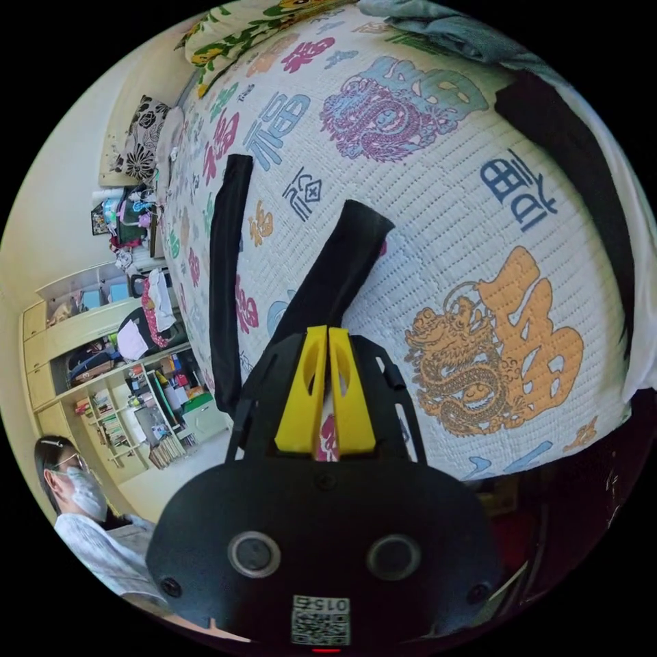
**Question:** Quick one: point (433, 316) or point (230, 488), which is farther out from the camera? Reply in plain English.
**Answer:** Of point (230, 488) and point (433, 316), the more remote from the camera is point (433, 316).

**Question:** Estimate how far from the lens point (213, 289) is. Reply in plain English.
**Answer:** By my estimate, point (213, 289) is 11 in from the camera.

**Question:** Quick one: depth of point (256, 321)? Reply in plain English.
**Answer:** Point (256, 321) has a depth from the camera of 10 in.

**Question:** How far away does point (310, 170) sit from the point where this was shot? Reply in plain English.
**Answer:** From the lens, point (310, 170) is about 5 in away.

